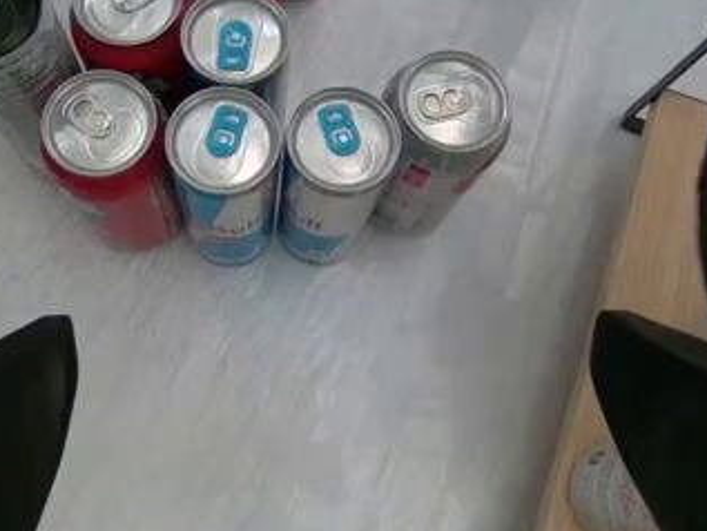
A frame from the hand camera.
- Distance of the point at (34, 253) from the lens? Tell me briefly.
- 42.6cm from the camera.
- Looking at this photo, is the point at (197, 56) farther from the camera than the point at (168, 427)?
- No.
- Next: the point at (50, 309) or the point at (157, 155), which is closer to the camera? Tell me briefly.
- the point at (157, 155)
